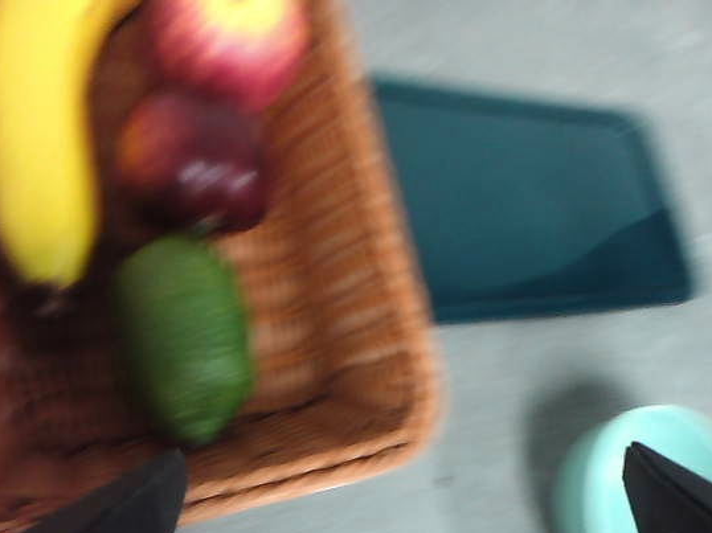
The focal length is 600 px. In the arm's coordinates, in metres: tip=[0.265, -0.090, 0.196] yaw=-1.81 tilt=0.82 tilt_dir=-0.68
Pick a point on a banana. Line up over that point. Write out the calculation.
Banana: pixel (40, 45)
Spot straight below the gripper: (276, 501)
Offset right in the image: about -0.111 m
Offset up in the image: about 0.177 m
Image right, in the arm's axes = (cos(yaw), sin(yaw)) = (cos(-1.81), sin(-1.81)) = (-0.237, -0.972)
Image up, in the arm's axes = (-sin(yaw), cos(yaw)) = (0.972, -0.237)
Move = offset right * image right + offset up * image up = -0.111 * (-0.237, -0.972) + 0.177 * (0.972, -0.237) = (0.198, 0.066) m
Goal = tip + move = (0.265, -0.090) + (0.198, 0.066) = (0.463, -0.024) m
Length of the move = sqrt(0.198^2 + 0.066^2) = 0.209 m
Lined up before moving (within 0.02 m)? 0.209 >= 0.02, so no
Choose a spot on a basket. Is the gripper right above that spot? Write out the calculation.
Basket: pixel (342, 409)
Spot straight below the gripper: (276, 501)
Offset right in the image: about 0.034 m
Offset up in the image: about 0.044 m
Image right, in the arm's axes = (cos(yaw), sin(yaw)) = (cos(-1.81), sin(-1.81)) = (-0.237, -0.972)
Image up, in the arm's axes = (-sin(yaw), cos(yaw)) = (0.972, -0.237)
Move = offset right * image right + offset up * image up = 0.034 * (-0.237, -0.972) + 0.044 * (0.972, -0.237) = (0.035, -0.043) m
Goal = tip + move = (0.265, -0.090) + (0.035, -0.043) = (0.300, -0.133) m
Length of the move = sqrt(0.035^2 + (-0.043)^2) = 0.055 m
Lined up (within 0.02 m)? 0.055 >= 0.02, so no
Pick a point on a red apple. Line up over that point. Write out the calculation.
Red apple: pixel (233, 49)
Spot straight below the gripper: (276, 501)
Offset right in the image: about -0.037 m
Offset up in the image: about 0.190 m
Image right, in the arm's axes = (cos(yaw), sin(yaw)) = (cos(-1.81), sin(-1.81)) = (-0.237, -0.972)
Image up, in the arm's axes = (-sin(yaw), cos(yaw)) = (0.972, -0.237)
Move = offset right * image right + offset up * image up = -0.037 * (-0.237, -0.972) + 0.190 * (0.972, -0.237) = (0.193, -0.009) m
Goal = tip + move = (0.265, -0.090) + (0.193, -0.009) = (0.458, -0.099) m
Length of the move = sqrt(0.193^2 + (-0.009)^2) = 0.193 m
Lined up before moving (within 0.02 m)? 0.193 >= 0.02, so no
